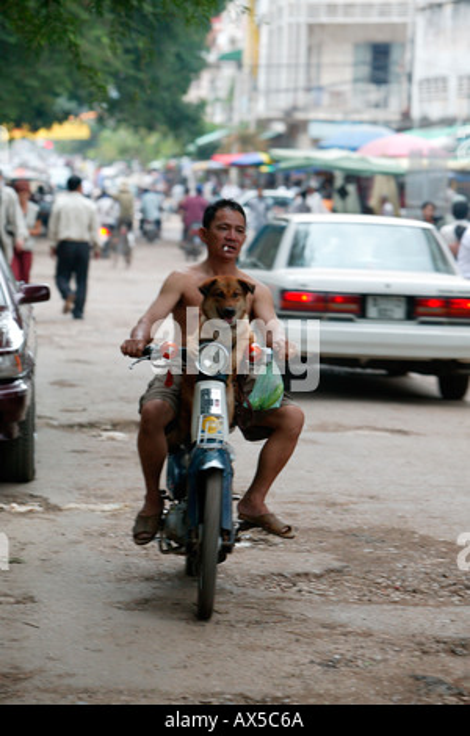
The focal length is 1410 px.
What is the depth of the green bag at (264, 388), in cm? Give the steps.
Edge pixels: (272, 361), (252, 409)
Actual size: about 21.4 cm
Apparent size = sqrt((272 - 252)^2 + (409 - 361)^2) = 52 px
Depth = focal length * actual size / apparent size = 1410 * 21.4 / 52 = 580.3 cm
